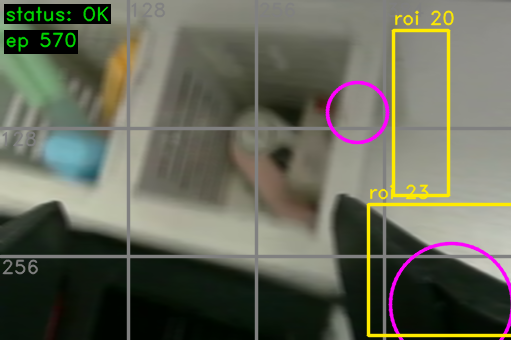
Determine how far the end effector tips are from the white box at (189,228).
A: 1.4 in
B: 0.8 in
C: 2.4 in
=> C: 2.4 in
